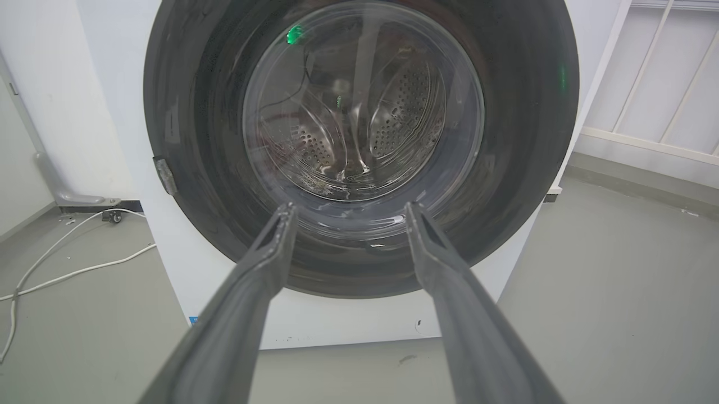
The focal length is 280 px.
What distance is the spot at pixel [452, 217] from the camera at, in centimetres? approx. 41 cm
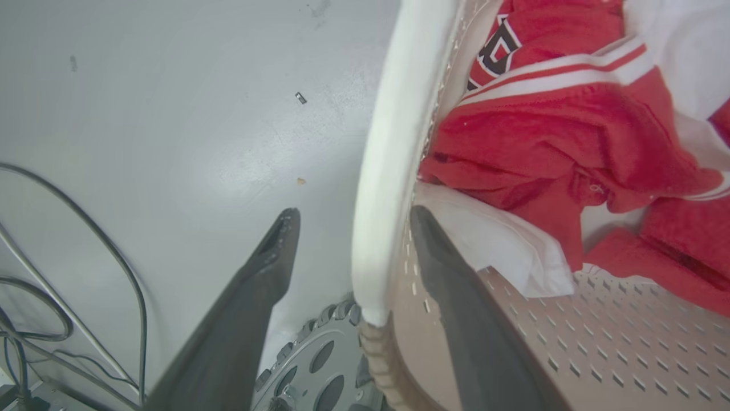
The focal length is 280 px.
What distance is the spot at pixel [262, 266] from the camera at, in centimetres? approx. 8 cm
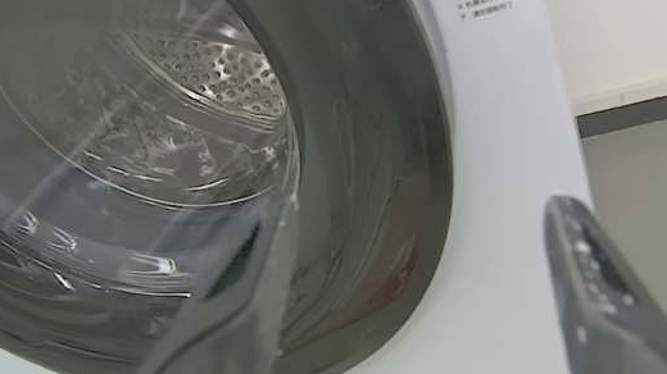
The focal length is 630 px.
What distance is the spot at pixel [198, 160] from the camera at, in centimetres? approx. 52 cm
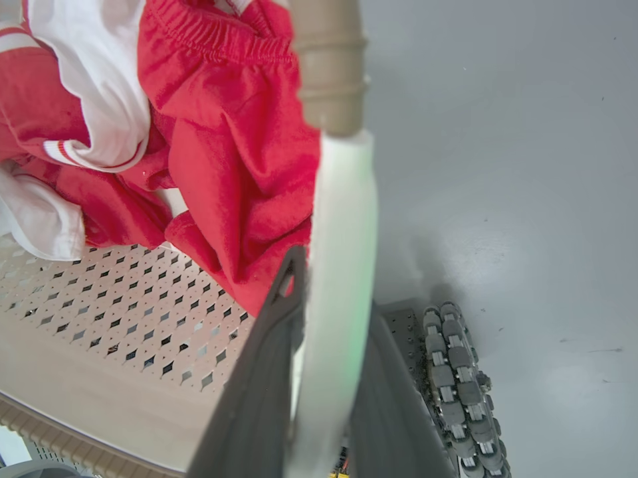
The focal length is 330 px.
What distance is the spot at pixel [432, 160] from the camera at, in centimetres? approx. 40 cm
